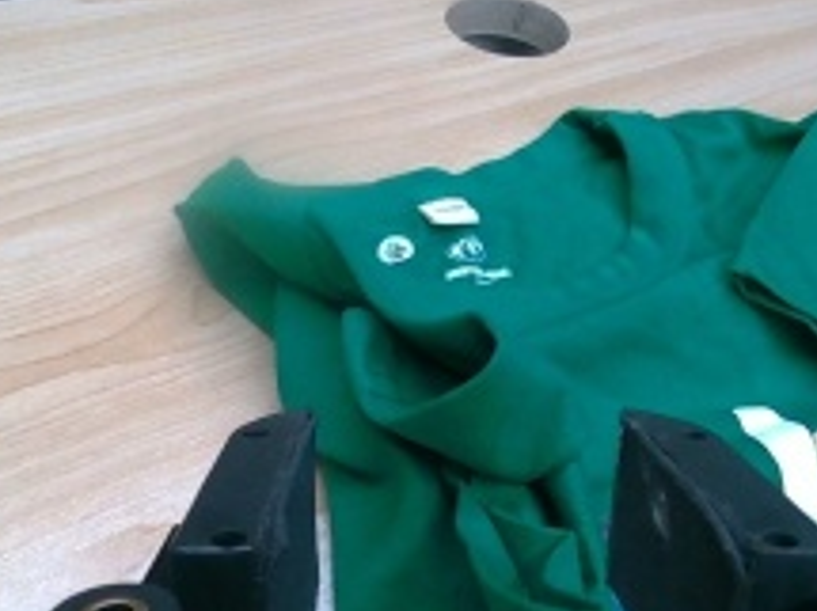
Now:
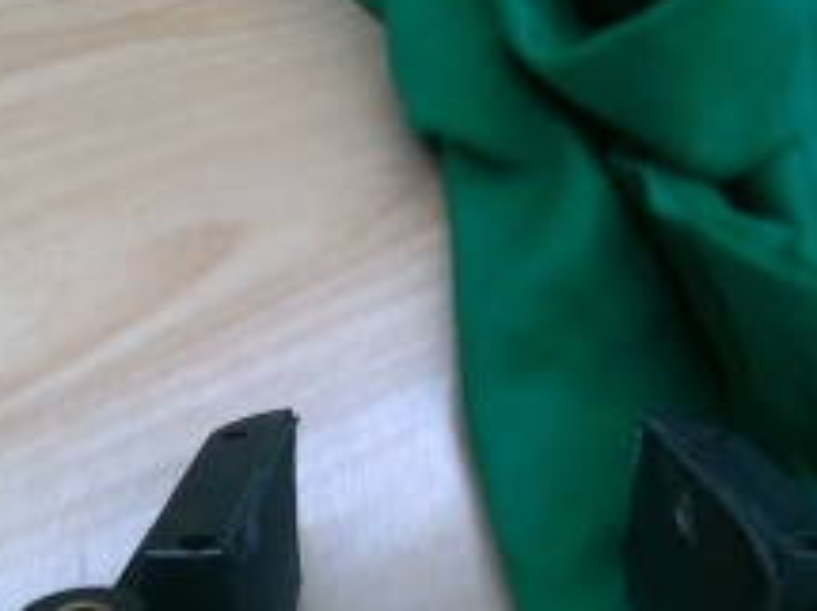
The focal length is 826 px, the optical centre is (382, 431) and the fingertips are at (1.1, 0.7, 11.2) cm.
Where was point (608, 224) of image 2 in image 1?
[436, 527]
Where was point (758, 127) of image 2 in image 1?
[542, 451]
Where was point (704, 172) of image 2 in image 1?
[512, 479]
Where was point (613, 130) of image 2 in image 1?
[441, 456]
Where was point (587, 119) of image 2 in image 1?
[420, 449]
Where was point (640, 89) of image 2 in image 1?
[449, 436]
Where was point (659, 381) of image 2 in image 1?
out of view
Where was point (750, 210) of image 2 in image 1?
[547, 507]
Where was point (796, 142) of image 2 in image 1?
[573, 457]
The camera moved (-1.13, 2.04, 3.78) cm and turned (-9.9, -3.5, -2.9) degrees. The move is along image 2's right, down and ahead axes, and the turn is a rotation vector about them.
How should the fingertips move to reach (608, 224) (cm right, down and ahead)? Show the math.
In image 1: (436, 527)
Lens distortion: small
With the camera's turn undone = (436, 527) rotated by (9.9, 3.5, 2.9) degrees = (485, 388)
Parallax in y = 388 - 224 = 164 px
Pixels from centre = 388 - 431 = -43 px
Depth = (focal length * move down - pixels from centre * move ahead) / parallax = (826 * 2.04 - (-43) * 3.78) / 164 = (1685.04 - (-162.54)) / 164 = 1847.58 / 164 = 11.3 cm
Right of the camera = (x - centre x) * depth / focal length = (608 - 382) * 11.3 / 826 = 3.1 cm
Down from the camera = (y - centre y) * depth / focal length = (224 - 431) * 11.3 / 826 = -2.8 cm
From the fingertips = (right, down, depth) - fingertips = (3.1, -2.8, 11.3) - (1.1, 0.7, 11.2) = (2.0, -3.5, 0.1) cm
Would closing now pinch that exact spot? no
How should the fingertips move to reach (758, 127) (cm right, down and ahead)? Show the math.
In image 1: (542, 451)
Lens distortion: small
With the camera's turn undone = (542, 451) rotated by (9.9, 3.5, 2.9) degrees = (599, 316)
Parallax in y = 316 - 127 = 189 px
Pixels from centre = 316 - 431 = -115 px
Depth = (focal length * move down - pixels from centre * move ahead) / parallax = (826 * 2.04 - (-115) * 3.78) / 189 = (1685.04 - (-434.7)) / 189 = 2119.74 / 189 = 11.2 cm
Right of the camera = (x - centre x) * depth / focal length = (758 - 382) * 11.2 / 826 = 5.1 cm
Down from the camera = (y - centre y) * depth / focal length = (127 - 431) * 11.2 / 826 = -4.1 cm
From the fingertips = (right, down, depth) - fingertips = (5.1, -4.1, 11.2) - (1.1, 0.7, 11.2) = (4.0, -4.8, 0.0) cm
Would closing now pinch that exact spot? no
